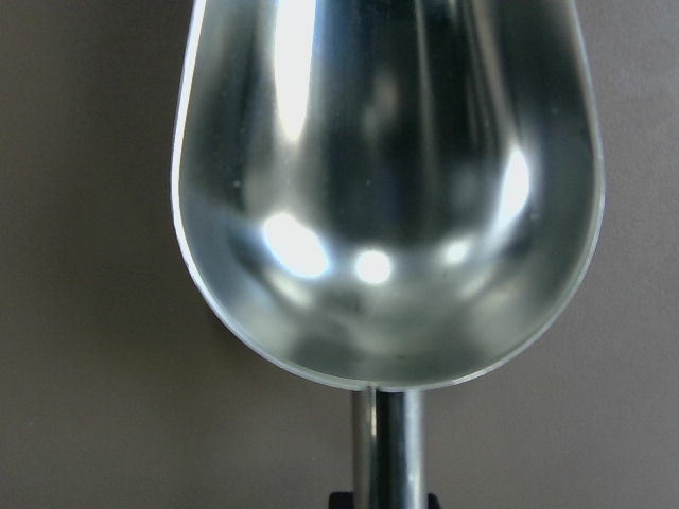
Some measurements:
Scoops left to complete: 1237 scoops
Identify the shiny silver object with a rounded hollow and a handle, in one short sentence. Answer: It is a metal scoop.
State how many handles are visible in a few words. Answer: Just one handle.
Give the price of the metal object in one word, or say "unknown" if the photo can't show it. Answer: Unknown
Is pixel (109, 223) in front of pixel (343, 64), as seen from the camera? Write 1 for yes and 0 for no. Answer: 0
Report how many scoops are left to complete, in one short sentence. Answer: There are 1237 scoops left to complete.
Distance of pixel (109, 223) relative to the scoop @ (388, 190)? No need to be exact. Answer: 88 millimeters
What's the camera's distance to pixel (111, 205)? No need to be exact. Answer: 153 millimeters
